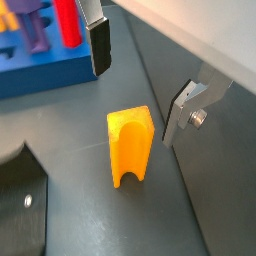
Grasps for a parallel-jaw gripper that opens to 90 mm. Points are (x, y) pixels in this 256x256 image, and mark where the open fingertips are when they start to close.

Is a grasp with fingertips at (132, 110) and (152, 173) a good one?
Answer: Yes

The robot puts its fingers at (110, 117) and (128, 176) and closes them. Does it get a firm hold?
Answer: Yes

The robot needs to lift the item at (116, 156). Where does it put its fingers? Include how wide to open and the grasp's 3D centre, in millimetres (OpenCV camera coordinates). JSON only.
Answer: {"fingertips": [[101, 130], [160, 150]], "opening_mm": 77, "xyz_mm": [6, 12, 196]}

